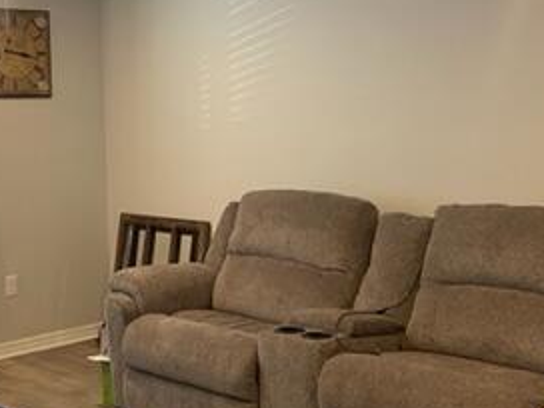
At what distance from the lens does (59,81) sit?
5.71 m

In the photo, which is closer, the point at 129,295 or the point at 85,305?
the point at 129,295

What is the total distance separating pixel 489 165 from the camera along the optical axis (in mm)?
4272

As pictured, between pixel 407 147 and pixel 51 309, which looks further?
pixel 51 309

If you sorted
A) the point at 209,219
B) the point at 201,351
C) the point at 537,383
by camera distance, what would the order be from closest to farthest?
the point at 537,383, the point at 201,351, the point at 209,219

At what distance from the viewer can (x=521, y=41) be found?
4.12m

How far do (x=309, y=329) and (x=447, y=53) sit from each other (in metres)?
1.41

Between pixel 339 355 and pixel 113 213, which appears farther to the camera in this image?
pixel 113 213

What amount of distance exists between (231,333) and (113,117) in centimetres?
236

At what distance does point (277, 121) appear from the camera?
504 centimetres

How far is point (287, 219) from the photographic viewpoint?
14.9ft

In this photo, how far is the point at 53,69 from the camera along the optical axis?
5.66 meters

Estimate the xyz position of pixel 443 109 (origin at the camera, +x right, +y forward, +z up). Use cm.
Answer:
(75, 439, 42)

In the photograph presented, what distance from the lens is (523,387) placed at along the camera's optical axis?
3.24 meters

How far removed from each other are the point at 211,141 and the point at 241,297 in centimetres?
119

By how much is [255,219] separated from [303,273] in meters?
0.42

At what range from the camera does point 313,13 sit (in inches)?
189

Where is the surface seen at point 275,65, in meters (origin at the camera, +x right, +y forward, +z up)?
(0.01, 5.00, 0.72)

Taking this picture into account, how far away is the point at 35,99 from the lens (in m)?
5.58

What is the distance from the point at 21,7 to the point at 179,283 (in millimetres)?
2057

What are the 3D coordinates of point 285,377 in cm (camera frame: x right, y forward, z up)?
(4, 372, -66)

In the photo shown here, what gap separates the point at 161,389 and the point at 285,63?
5.94 feet

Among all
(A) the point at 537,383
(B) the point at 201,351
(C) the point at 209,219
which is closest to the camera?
(A) the point at 537,383
